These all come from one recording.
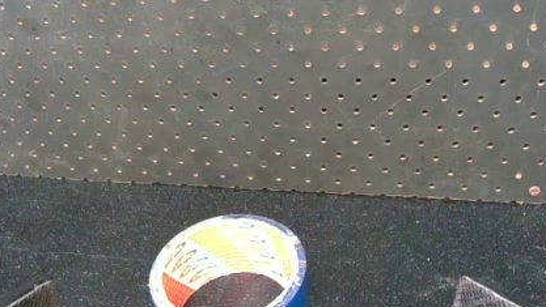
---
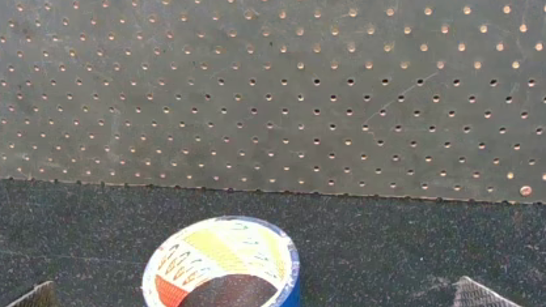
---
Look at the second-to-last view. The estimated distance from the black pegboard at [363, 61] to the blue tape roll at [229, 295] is 7.7 in.
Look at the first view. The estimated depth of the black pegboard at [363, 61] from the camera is 12.8 in.
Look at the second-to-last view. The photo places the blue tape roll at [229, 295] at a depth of 11.4 in.
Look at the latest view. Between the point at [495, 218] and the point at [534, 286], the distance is 2.8 in.
